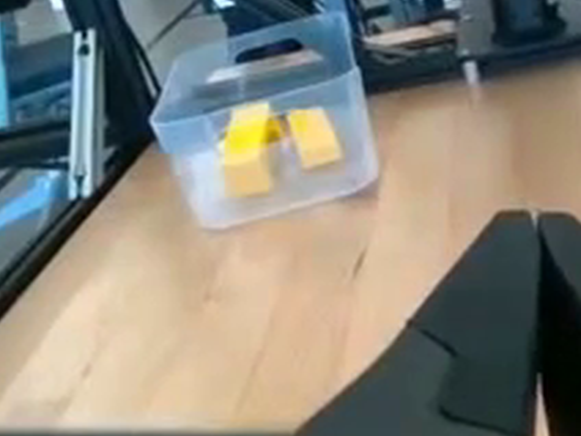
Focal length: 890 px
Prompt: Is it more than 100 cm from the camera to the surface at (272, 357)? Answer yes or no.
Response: No

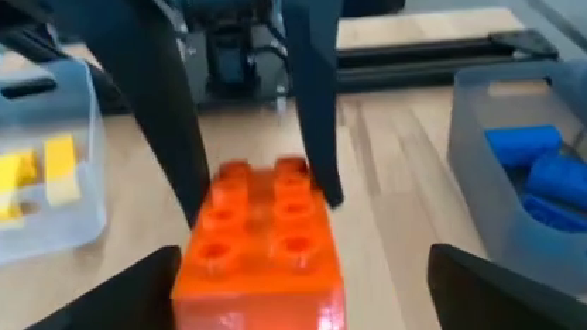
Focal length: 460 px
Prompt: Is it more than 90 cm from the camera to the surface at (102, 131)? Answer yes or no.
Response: No

